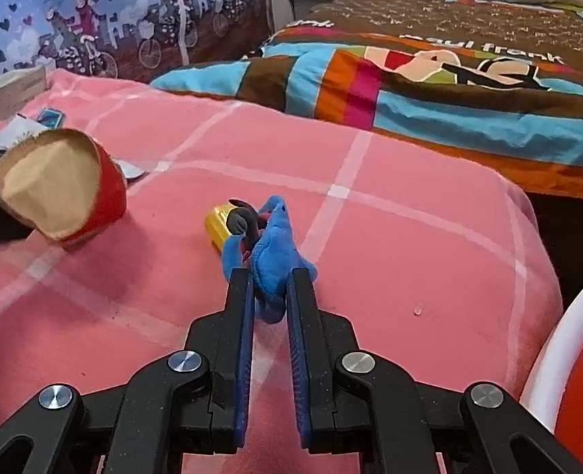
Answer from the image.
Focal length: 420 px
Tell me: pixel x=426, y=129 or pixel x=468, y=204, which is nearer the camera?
pixel x=468, y=204
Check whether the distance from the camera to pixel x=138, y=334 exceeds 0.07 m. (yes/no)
yes
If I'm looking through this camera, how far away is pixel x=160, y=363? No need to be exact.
0.08 m
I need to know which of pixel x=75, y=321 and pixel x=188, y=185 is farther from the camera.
pixel x=188, y=185
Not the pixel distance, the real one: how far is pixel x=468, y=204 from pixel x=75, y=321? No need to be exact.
0.20 m
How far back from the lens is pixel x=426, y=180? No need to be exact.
0.23 m
